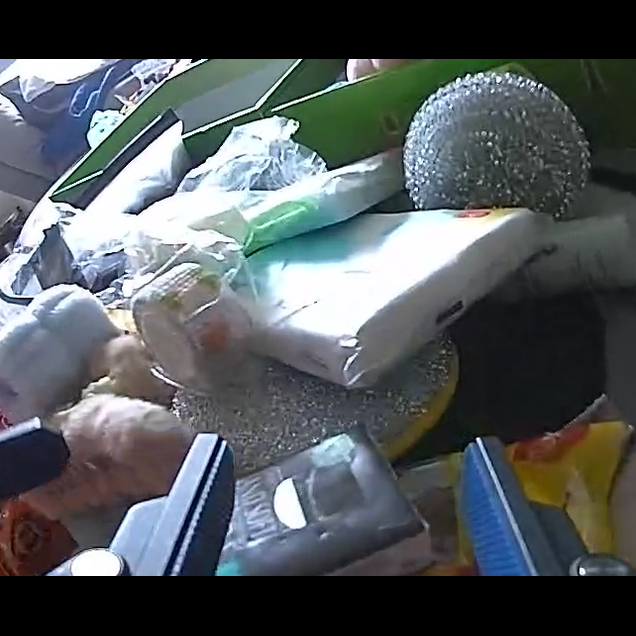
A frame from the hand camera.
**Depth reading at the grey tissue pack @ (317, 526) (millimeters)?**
The camera is separated from the grey tissue pack @ (317, 526) by 138 millimeters.

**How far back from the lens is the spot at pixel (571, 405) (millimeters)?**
The camera depth at the spot at pixel (571, 405) is 179 millimeters.

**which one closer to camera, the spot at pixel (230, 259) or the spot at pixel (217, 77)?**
Comparing the spot at pixel (230, 259) and the spot at pixel (217, 77), the smaller distance from the camera belongs to the spot at pixel (230, 259).

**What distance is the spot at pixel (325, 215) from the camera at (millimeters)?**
From the viewpoint of this photo, the spot at pixel (325, 215) is 254 millimeters away.

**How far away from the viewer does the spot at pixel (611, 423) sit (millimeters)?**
In this image, the depth of the spot at pixel (611, 423) is roughly 145 millimeters.

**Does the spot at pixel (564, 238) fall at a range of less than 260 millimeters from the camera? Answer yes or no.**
Yes

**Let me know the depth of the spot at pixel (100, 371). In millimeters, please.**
From the lens, the spot at pixel (100, 371) is about 227 millimeters away.

